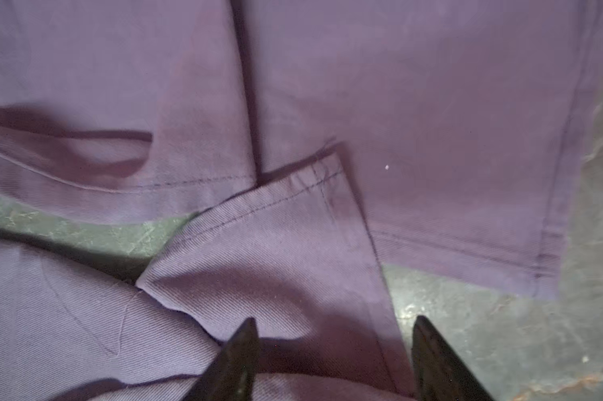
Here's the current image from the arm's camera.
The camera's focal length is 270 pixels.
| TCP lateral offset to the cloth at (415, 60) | Right by 2.4 inches. |
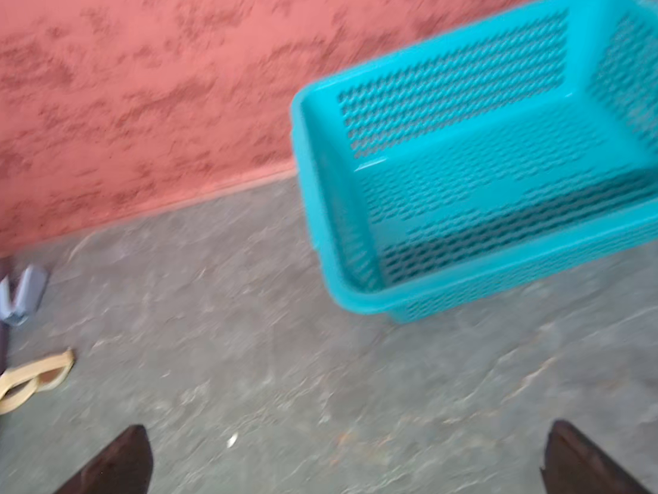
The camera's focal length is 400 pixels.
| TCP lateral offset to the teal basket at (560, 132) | Right by 9.6 inches. |
